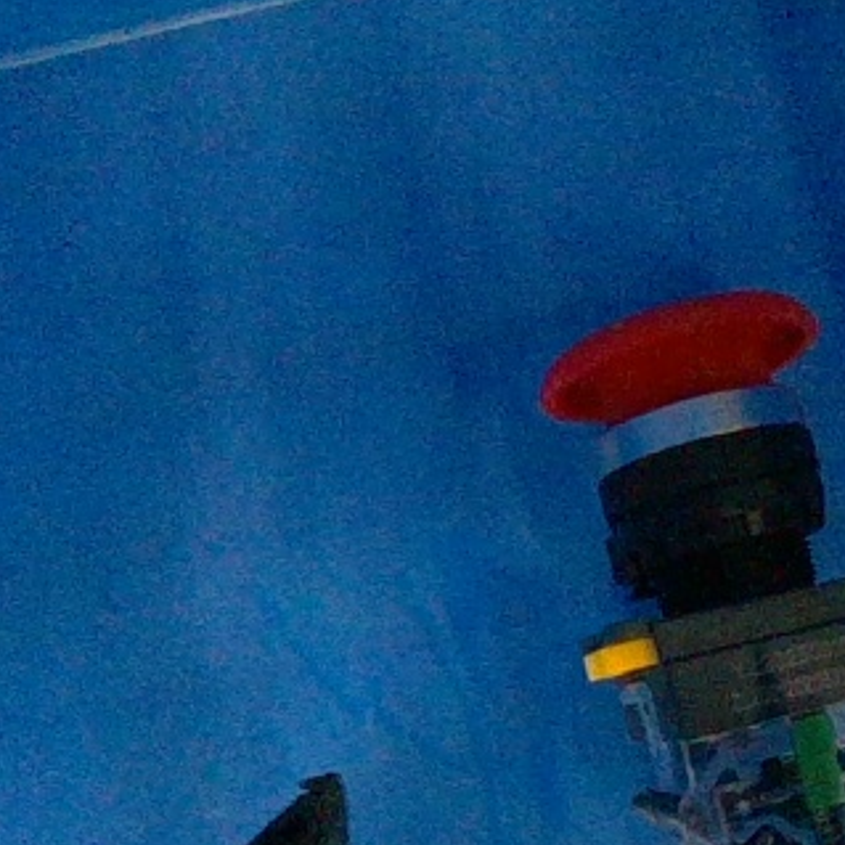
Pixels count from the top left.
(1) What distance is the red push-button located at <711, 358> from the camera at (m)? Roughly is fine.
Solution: 0.15 m
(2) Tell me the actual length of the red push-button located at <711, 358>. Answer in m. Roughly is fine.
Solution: 0.04 m
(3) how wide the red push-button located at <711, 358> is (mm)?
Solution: 13 mm
